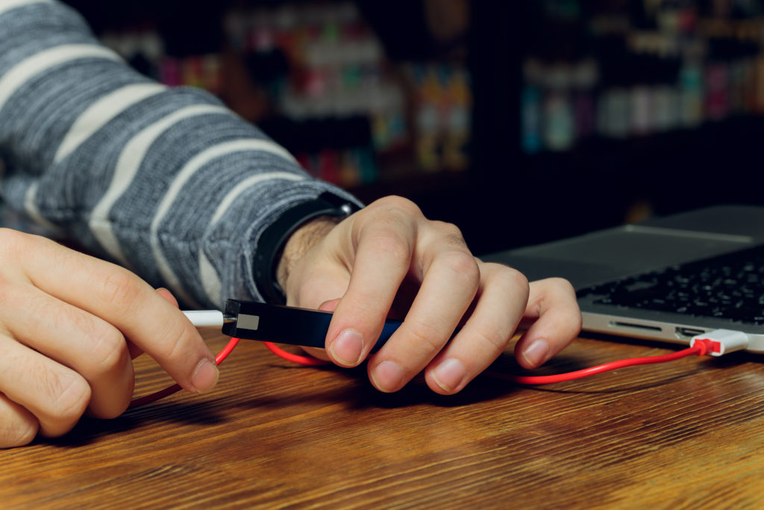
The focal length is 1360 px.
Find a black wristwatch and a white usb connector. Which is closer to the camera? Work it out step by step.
Black wristwatch: at (283, 234), depth ≈ 71.7 cm
White usb connector: at (722, 341), depth ≈ 58.3 cm
Depths: 58.3 < 71.7
Answer: white usb connector
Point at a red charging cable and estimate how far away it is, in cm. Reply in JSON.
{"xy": [521, 379], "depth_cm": 57.9}
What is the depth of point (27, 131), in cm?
91.5
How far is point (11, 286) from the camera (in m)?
0.519
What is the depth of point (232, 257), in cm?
74.1
